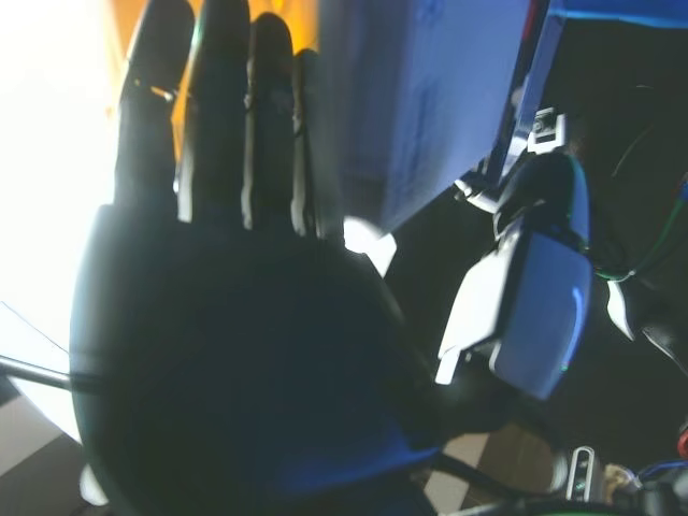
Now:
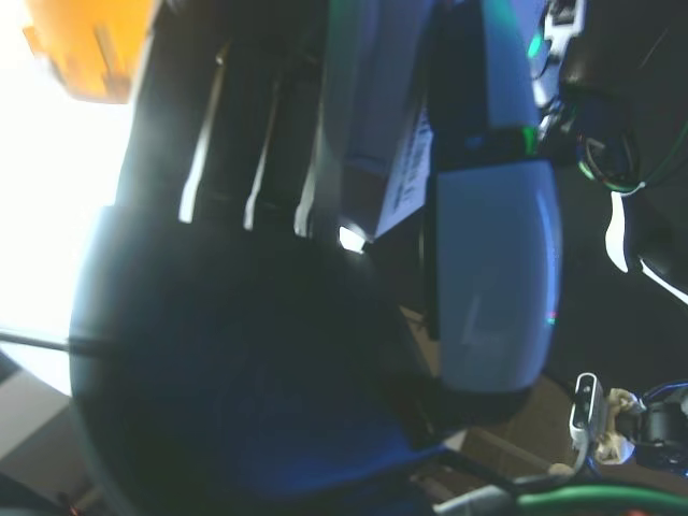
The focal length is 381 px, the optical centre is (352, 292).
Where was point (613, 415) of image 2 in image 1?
[609, 492]
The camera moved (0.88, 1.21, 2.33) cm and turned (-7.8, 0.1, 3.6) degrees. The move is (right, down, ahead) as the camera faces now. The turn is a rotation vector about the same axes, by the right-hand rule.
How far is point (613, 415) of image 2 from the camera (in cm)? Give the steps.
In image 1: (609, 492)
Lens distortion: too large to triangulate
Estimated depth ≈ 31.8 cm
